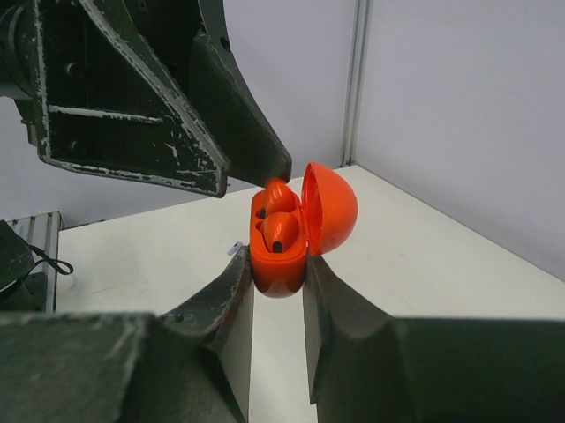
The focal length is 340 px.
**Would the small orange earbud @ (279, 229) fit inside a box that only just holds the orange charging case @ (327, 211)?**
Yes.

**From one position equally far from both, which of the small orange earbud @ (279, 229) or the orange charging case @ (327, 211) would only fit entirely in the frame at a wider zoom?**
The orange charging case.

